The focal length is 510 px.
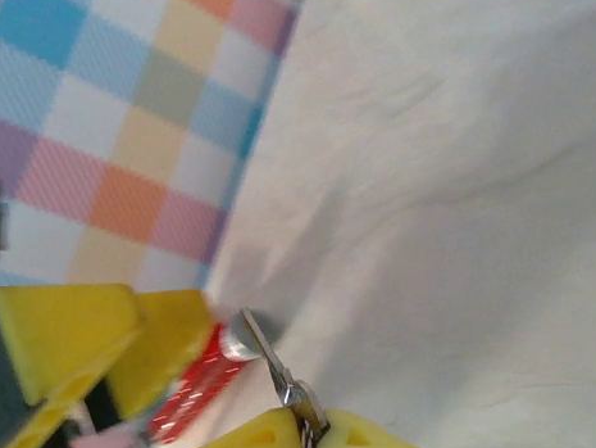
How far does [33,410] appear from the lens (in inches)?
5.11

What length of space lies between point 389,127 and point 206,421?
0.380 meters

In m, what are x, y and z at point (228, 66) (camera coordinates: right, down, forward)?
(-0.104, -0.237, 0.772)

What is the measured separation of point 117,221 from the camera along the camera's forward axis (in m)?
0.687

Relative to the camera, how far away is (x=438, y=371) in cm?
34.6

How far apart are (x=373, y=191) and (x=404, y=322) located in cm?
13.6

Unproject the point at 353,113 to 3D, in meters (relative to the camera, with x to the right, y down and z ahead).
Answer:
(0.059, -0.116, 0.541)

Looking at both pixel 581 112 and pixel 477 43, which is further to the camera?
pixel 477 43

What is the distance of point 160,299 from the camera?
0.214 meters

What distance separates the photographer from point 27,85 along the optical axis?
0.623m

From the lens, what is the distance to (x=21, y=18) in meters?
0.617

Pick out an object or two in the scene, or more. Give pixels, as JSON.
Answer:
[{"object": "key", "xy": [276, 366]}]

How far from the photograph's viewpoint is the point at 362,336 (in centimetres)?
41.6

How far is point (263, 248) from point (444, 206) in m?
0.257

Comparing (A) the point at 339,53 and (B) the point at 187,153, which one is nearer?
(A) the point at 339,53

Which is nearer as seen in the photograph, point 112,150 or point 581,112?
point 581,112

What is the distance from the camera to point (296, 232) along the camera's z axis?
0.550 m

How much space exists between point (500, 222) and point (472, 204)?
0.100ft
